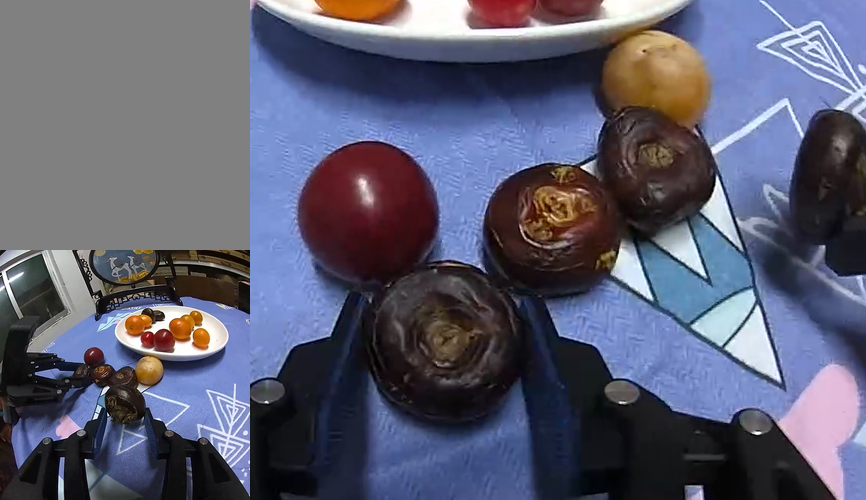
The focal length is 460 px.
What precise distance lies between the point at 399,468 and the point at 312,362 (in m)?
0.04

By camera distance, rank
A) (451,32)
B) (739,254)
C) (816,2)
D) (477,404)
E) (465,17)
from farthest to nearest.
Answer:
1. (816,2)
2. (465,17)
3. (739,254)
4. (451,32)
5. (477,404)

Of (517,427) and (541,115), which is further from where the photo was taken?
(541,115)

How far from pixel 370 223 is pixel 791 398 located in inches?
5.43

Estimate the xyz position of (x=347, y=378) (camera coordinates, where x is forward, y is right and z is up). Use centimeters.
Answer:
(9.0, -4.4, -2.9)

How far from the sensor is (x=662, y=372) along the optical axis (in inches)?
5.15

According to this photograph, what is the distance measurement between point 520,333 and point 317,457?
5.8 centimetres

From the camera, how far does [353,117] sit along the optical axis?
158 millimetres

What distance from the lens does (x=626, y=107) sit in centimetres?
15.2

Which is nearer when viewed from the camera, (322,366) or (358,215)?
(322,366)

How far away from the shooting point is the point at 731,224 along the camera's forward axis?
0.16 meters

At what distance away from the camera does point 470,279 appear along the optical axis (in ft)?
0.37

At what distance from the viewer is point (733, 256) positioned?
0.501ft

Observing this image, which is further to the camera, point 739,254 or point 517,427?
point 739,254

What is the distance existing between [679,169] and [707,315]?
0.05 metres

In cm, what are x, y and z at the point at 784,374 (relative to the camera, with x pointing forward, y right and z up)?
(13.4, 7.7, -4.2)

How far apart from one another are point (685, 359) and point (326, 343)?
10.0 cm

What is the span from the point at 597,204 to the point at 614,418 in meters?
0.07

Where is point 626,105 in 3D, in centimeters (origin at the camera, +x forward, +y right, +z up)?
(15.6, 2.6, 5.0)

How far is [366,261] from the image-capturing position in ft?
0.36

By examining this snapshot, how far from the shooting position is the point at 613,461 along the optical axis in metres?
0.07

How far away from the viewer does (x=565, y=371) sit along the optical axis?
9.4 centimetres

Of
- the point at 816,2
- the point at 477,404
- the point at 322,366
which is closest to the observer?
the point at 322,366
